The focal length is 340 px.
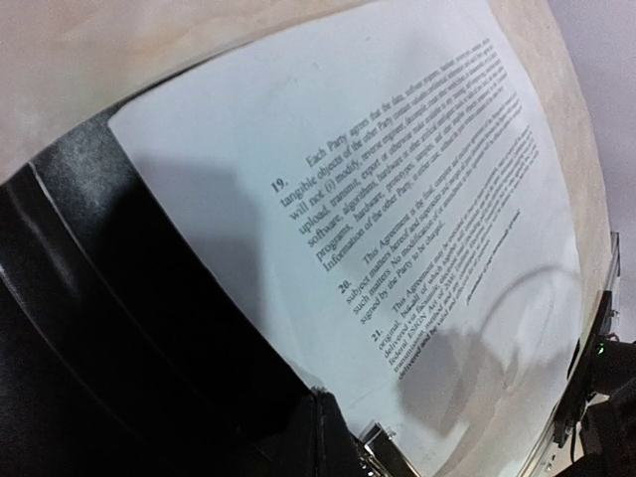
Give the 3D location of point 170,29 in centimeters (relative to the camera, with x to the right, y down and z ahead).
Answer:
(-3.9, -5.5, 7.4)

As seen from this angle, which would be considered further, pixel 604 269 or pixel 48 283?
pixel 604 269

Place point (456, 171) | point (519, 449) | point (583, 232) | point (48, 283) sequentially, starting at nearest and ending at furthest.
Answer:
point (48, 283), point (456, 171), point (519, 449), point (583, 232)

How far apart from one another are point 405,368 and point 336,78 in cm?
10.7

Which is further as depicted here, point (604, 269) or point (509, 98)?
point (604, 269)

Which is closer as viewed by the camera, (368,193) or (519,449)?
(368,193)

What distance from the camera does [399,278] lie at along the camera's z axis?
0.386ft

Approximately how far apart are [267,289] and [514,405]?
19.4 centimetres

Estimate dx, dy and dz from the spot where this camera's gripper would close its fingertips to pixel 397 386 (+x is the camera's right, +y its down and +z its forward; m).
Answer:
(0.030, 0.004, 0.023)

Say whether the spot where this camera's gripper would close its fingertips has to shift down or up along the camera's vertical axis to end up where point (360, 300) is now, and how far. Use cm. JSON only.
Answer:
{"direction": "up", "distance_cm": 3.1}

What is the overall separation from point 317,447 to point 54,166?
8.8cm

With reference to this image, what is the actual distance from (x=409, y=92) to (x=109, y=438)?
5.95 inches

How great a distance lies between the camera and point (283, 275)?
93mm

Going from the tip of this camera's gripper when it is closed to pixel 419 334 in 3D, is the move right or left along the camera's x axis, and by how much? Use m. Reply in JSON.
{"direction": "right", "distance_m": 0.040}

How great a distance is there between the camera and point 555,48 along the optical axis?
0.239m

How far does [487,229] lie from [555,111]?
0.523 ft

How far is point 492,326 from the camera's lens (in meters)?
0.154

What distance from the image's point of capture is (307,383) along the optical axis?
0.314 feet

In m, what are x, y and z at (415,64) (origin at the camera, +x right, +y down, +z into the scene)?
(0.042, -0.071, 0.125)

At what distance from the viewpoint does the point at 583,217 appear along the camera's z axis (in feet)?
0.814

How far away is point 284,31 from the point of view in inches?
3.65

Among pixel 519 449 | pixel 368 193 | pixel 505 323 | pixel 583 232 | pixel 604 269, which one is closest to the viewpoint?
pixel 368 193

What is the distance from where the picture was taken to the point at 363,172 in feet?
0.357

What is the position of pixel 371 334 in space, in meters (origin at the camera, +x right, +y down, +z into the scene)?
(0.019, 0.034, 0.109)

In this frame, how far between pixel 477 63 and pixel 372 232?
0.122m

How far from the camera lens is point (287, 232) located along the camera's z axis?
0.307 feet

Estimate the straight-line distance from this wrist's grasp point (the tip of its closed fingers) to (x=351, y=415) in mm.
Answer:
18
